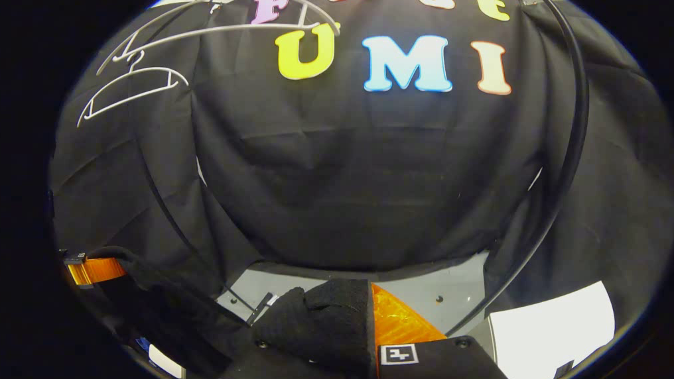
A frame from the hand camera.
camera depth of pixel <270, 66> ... 29.1 inches
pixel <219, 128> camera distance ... 35.0 inches
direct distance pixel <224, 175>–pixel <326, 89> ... 26.9 inches
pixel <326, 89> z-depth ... 29.2 inches
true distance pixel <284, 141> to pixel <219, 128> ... 14.9 inches
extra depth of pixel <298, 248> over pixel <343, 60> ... 16.5 inches
